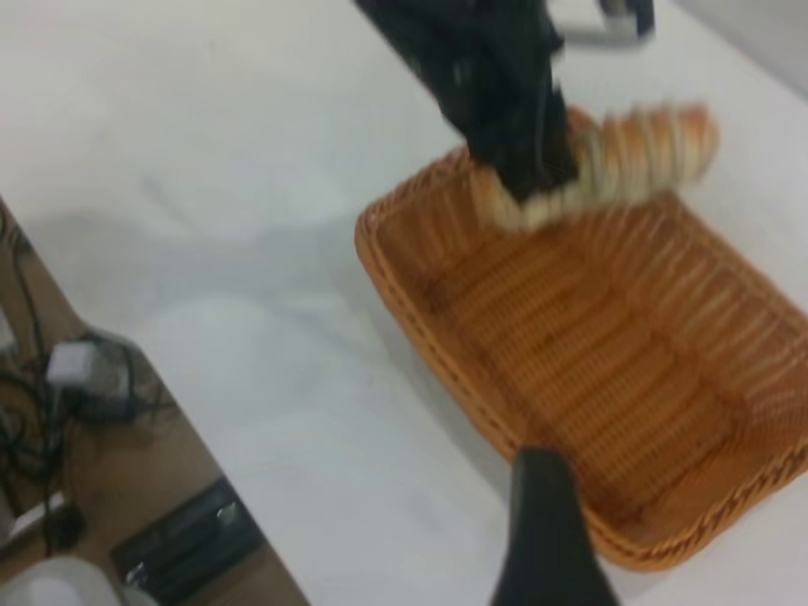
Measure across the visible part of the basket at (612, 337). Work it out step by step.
Physical size ~ 28.3 cm
Edge pixels: (431, 166), (764, 495)
Size in pixels = sqrt((764 - 431)**2 + (495 - 166)**2) = 468 px
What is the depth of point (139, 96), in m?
0.684
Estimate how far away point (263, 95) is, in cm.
67.7
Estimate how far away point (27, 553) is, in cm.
129.4
